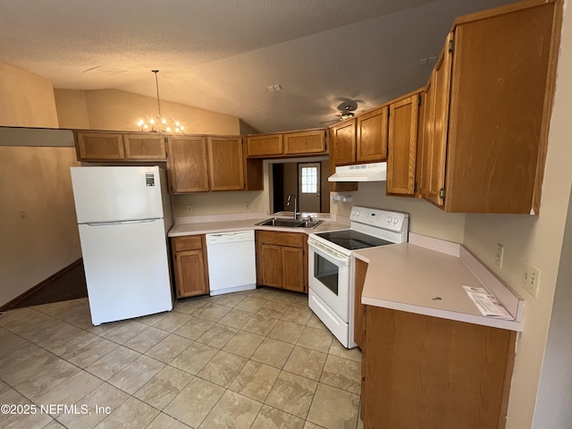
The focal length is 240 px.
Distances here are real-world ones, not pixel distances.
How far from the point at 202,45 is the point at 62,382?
3.31 meters

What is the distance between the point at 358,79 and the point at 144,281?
3.67m

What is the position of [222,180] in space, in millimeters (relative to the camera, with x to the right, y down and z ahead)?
(-875, -466, 3320)

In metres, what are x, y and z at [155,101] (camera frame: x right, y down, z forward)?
(-2.62, -2.27, 4.81)

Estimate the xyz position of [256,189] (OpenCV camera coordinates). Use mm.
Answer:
(-439, -385, 3615)

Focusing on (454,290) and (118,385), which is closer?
(454,290)

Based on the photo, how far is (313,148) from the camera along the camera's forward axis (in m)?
2.97

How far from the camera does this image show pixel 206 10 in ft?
6.42

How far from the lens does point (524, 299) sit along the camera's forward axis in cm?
101

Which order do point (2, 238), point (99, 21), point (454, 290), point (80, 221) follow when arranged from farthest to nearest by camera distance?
1. point (2, 238)
2. point (80, 221)
3. point (99, 21)
4. point (454, 290)

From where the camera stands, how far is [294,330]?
8.02 ft

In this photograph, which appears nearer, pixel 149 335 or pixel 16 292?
pixel 149 335

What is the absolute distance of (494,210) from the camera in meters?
1.03

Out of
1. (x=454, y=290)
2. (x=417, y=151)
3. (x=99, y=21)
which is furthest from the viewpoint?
(x=99, y=21)

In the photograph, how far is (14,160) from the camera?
315 centimetres

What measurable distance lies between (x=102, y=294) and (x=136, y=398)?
133cm

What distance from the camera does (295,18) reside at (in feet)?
6.89

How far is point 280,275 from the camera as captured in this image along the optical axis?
3.18m

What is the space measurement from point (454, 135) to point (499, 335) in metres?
0.92

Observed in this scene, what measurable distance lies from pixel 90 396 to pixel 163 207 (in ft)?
5.63

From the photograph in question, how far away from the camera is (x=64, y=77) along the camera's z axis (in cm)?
348

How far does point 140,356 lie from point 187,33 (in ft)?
9.98

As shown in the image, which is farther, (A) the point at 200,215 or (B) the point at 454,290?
(A) the point at 200,215
